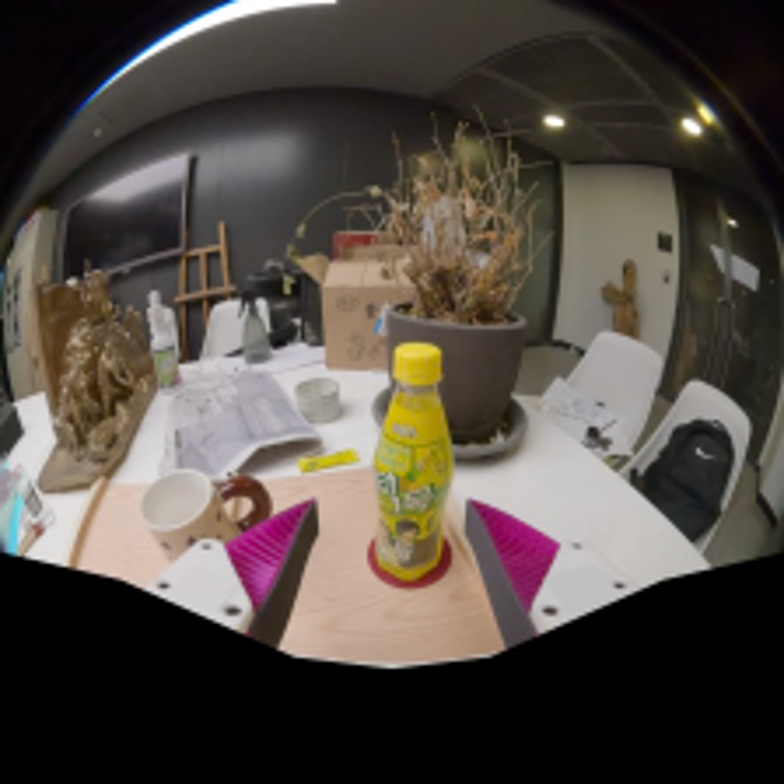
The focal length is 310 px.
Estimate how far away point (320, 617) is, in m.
0.220
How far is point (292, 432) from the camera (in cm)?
46.4
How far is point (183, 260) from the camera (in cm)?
175.1
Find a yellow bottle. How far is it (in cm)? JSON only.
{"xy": [414, 467], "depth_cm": 19.9}
